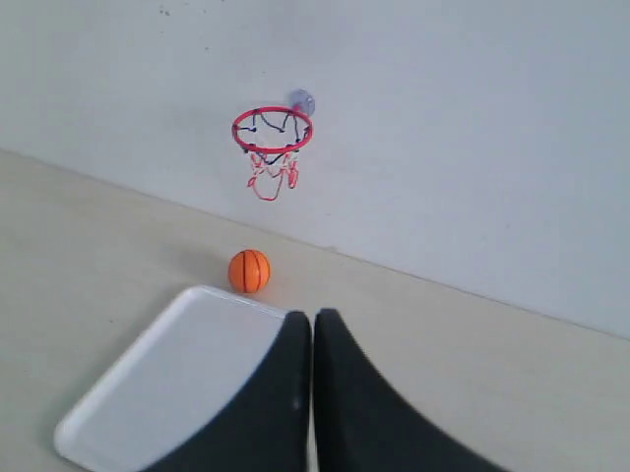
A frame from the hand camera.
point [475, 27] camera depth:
542 millimetres
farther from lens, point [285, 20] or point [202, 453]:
point [285, 20]
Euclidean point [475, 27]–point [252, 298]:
439 millimetres
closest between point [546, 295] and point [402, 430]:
point [402, 430]
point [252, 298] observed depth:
675 millimetres
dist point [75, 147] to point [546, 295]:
831 millimetres
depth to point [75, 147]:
907 millimetres
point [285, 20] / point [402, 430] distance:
626 millimetres
